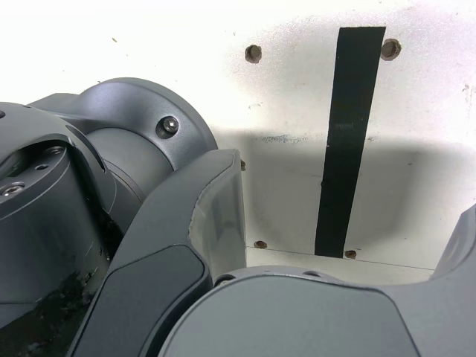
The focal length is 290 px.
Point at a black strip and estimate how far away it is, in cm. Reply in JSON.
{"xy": [359, 44], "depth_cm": 13.5}
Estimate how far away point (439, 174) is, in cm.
16.1
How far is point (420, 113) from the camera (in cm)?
14.6
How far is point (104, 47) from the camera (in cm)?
16.3
